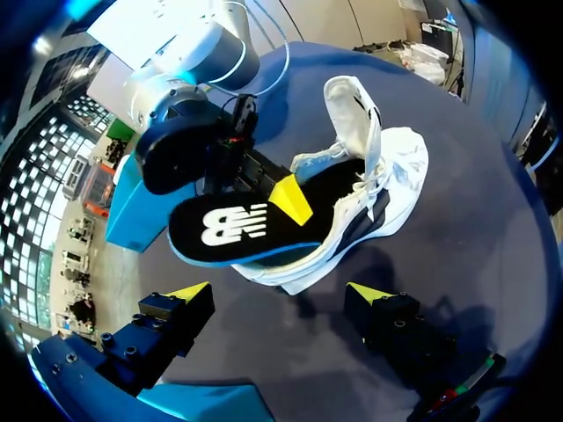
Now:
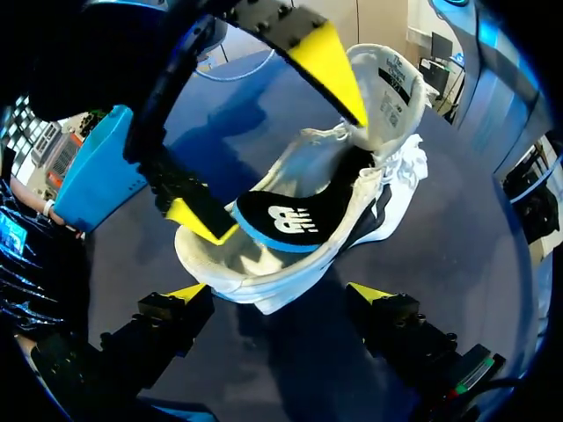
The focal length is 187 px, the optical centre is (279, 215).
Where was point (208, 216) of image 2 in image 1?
moved
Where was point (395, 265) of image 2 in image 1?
[403, 256]
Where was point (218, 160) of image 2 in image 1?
hidden
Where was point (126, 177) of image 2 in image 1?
[169, 205]
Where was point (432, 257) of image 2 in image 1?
[441, 244]
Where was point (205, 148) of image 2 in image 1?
hidden
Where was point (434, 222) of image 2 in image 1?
[442, 210]
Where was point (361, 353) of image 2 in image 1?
hidden
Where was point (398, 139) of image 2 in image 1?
[370, 158]
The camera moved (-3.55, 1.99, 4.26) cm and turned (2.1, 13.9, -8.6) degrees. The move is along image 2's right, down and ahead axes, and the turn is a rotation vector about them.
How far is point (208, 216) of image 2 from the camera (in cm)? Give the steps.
Same point in image 1: it moved, so can't triangulate
Depth by eye: about 9.7 cm
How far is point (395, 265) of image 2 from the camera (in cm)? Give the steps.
Same point in image 1: (403, 256)
Lens distortion: too large to triangulate
Depth by eye: about 17.4 cm
